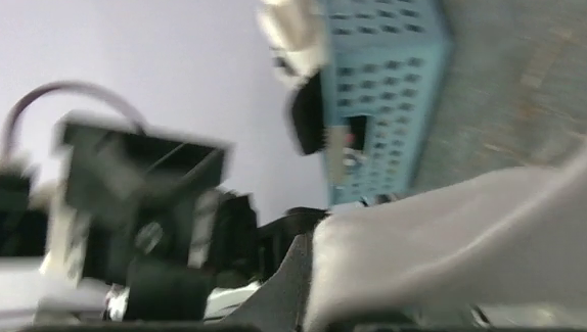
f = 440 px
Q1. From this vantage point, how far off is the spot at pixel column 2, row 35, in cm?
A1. 72.2

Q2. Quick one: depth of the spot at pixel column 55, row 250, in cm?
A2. 28.5

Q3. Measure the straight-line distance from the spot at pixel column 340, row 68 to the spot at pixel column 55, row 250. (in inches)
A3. 8.4

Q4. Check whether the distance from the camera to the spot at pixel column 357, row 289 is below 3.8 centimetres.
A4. No

